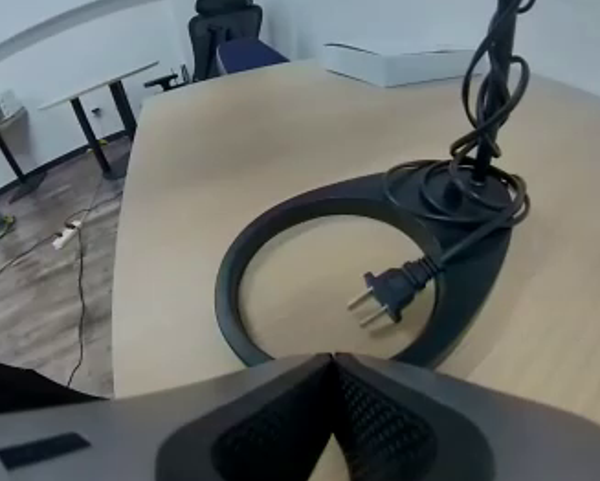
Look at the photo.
front-most of the plug at (x=382, y=296), the spot at pixel (x=103, y=309): The plug at (x=382, y=296).
lens-to-spot at pixel (x=191, y=221) distance: 23.0cm.
the spot at pixel (x=160, y=15) distance from lens: 221.1cm.
depth to the spot at pixel (x=316, y=256): 18.1cm.
depth to the spot at pixel (x=211, y=67): 142.9cm.
excess range of the spot at pixel (x=311, y=30) relative to the spot at pixel (x=382, y=397): 146.1cm.
distance from the spot at pixel (x=160, y=15) to the plug at (x=382, y=296): 343.9cm.
